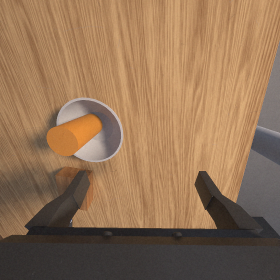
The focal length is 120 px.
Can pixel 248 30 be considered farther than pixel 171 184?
No

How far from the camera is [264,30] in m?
0.15

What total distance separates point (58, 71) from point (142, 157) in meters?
0.18

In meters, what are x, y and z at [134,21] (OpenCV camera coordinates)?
(-0.006, -0.146, 0.151)

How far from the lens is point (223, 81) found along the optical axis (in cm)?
16.8

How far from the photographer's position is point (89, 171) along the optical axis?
0.780ft

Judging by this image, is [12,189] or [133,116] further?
[12,189]

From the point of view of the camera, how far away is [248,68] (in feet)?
0.53

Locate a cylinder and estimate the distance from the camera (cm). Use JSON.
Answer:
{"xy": [73, 134], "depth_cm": 12.6}

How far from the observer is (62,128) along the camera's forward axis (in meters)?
0.12

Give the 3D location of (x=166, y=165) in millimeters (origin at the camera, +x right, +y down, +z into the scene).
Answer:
(49, 46, 225)

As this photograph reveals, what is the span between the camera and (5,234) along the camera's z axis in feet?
1.14

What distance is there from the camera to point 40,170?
9.85 inches

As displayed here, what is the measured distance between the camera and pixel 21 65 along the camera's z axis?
0.584 feet

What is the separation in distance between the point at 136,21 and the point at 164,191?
273 millimetres

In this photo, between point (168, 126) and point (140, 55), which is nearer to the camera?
point (140, 55)

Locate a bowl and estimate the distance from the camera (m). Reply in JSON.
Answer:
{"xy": [106, 136], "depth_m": 0.207}

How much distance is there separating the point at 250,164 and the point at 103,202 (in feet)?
4.82

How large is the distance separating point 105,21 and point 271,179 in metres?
1.82

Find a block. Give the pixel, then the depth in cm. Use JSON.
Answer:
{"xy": [67, 178], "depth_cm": 21.7}
